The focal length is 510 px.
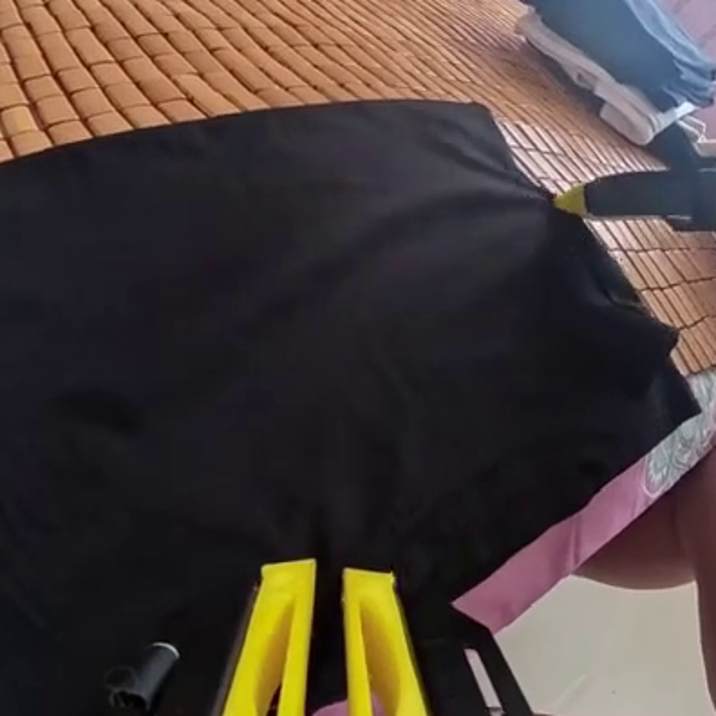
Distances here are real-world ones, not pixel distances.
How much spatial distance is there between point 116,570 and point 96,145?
23.4cm

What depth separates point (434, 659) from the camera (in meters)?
0.079

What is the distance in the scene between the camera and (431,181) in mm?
337

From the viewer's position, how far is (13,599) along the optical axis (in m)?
0.128

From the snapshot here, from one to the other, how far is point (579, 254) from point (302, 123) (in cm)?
20.6

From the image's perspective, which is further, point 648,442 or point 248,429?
point 648,442

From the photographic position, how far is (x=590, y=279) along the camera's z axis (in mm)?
351

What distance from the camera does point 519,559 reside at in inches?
9.07

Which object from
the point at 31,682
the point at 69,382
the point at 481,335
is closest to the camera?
the point at 31,682

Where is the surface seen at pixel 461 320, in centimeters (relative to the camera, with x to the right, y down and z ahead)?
(5.4, -2.1, 27.1)

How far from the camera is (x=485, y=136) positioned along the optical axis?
0.412 meters

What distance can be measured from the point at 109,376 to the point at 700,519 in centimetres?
43.5

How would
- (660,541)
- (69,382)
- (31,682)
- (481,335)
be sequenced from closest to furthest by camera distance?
1. (31,682)
2. (69,382)
3. (481,335)
4. (660,541)

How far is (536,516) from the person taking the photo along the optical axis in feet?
0.767

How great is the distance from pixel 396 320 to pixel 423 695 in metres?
0.197

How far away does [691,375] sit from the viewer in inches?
14.45

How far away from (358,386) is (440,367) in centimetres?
4.6

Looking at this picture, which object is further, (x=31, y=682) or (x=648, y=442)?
(x=648, y=442)

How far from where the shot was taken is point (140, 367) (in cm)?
19.2

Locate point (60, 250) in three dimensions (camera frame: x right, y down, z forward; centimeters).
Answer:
(-12.9, -5.8, 21.3)

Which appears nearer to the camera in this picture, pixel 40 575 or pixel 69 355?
pixel 40 575

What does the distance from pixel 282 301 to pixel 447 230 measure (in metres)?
0.126

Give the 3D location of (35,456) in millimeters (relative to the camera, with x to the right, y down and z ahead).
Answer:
(-114, 26, 157)
